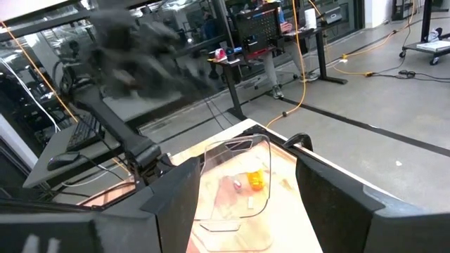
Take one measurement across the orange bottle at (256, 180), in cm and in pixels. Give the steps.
Actual size ≈ 4.7 cm
Endpoints: (254, 172), (259, 190)
Apparent size = √((259 − 254)² + (190 − 172)²) = 19 px
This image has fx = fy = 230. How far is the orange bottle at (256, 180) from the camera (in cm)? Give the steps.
Depth = focal length × actual size / apparent size = 230 × 4.7 / 19 = 56.9 cm
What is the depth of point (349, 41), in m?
4.533
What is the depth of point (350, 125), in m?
2.111
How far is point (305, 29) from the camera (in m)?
2.556
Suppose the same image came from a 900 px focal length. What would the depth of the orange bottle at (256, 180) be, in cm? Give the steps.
Depth = focal length × actual size / apparent size = 900 × 4.7 / 19 = 222.6 cm
